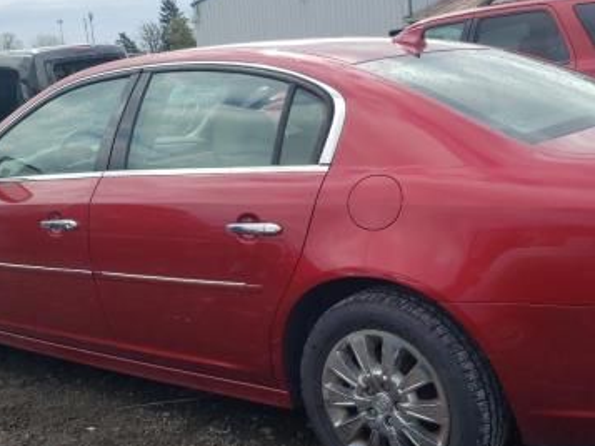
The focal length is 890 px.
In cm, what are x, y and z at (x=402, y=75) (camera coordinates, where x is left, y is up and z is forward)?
(-38, 53, 317)

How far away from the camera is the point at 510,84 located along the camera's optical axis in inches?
131

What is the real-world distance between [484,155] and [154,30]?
66.1m

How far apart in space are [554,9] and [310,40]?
13.0 ft

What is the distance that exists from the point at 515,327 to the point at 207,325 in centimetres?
127

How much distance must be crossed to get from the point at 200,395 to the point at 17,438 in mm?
798

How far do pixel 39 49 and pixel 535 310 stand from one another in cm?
726

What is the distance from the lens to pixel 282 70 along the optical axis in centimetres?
329

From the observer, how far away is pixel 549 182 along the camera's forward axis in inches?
98.6

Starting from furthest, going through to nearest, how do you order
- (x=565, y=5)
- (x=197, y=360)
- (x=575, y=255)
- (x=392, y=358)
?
1. (x=565, y=5)
2. (x=197, y=360)
3. (x=392, y=358)
4. (x=575, y=255)

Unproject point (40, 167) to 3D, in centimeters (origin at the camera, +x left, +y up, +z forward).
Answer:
(116, 25, 412)

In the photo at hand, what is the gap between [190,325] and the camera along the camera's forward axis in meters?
3.39

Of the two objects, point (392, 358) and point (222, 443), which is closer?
point (392, 358)

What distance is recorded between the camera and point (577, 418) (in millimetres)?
2507

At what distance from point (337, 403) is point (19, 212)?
183 centimetres

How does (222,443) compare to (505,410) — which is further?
(222,443)

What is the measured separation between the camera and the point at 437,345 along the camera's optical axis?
265 centimetres

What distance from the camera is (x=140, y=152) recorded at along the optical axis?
3647 mm

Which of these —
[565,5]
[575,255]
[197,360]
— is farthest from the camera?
[565,5]

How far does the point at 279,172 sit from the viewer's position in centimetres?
312

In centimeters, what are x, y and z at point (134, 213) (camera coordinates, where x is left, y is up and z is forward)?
(63, 3, 350)

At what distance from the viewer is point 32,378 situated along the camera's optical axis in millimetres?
4509

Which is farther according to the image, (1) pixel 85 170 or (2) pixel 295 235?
(1) pixel 85 170
